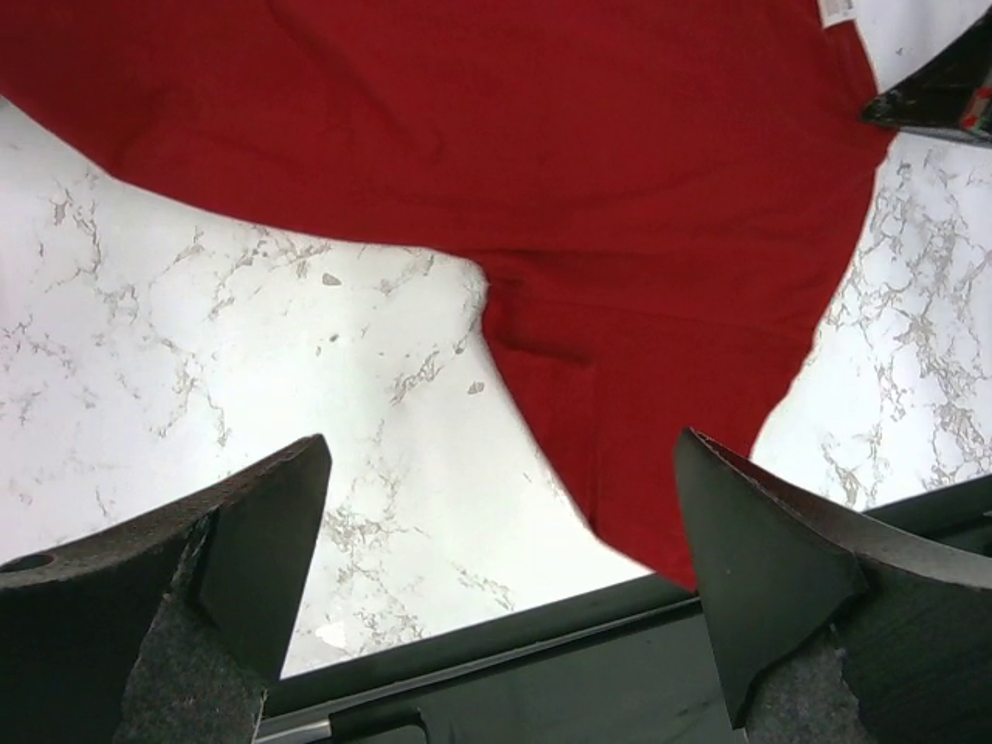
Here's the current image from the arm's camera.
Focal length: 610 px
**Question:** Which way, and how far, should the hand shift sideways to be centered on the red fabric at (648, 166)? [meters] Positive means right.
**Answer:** 0.092

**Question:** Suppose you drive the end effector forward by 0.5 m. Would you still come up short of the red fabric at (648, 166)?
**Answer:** no

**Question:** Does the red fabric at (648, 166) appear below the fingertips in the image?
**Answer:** no

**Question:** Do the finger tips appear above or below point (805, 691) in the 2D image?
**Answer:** above

